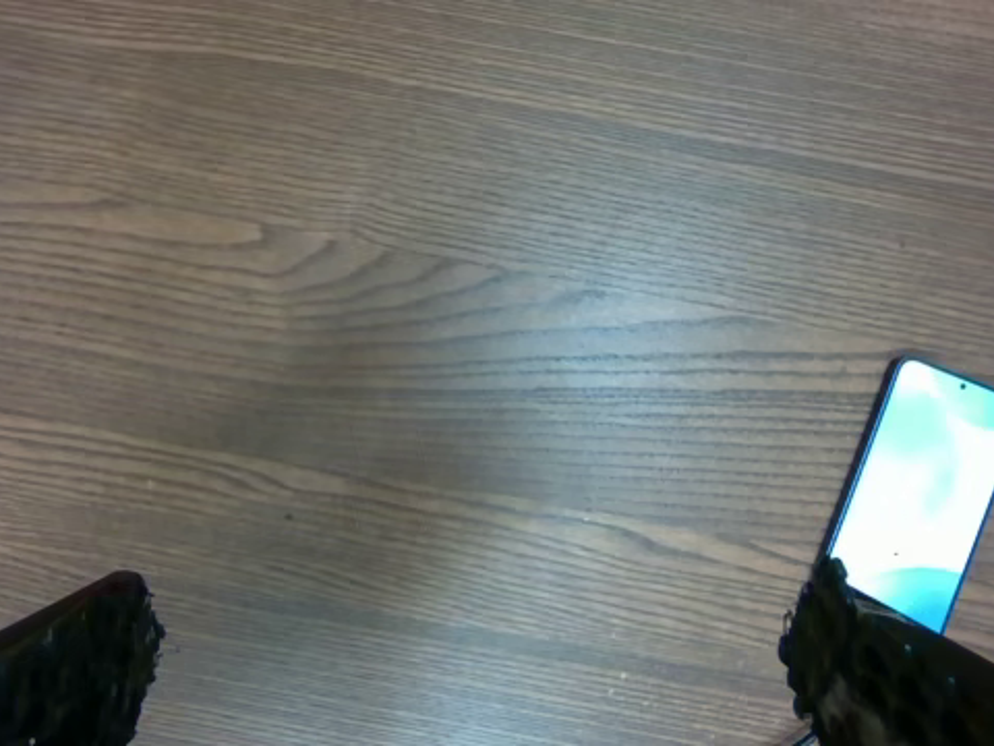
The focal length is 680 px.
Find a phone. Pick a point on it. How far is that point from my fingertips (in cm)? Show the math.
Where the fingertips would meet: at (477, 612), depth ≈ 9.5 cm
Phone: at (945, 427), depth ≈ 36.2 cm
Forward = object depth - fingertip depth = 36.2 - 9.5 = 26.7 cm
Right of the fingertips ≈ 25.1 cm
Down from the fingertips ≈ -0.4 cm
Distance = sqrt(forward^2 + right^2 + down^2) = sqrt(26.7^2 + 25.1^2 + (-0.4)^2) = 36.6 cm
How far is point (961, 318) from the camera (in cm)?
37.1
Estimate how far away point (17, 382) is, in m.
0.355
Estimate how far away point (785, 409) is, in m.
0.367
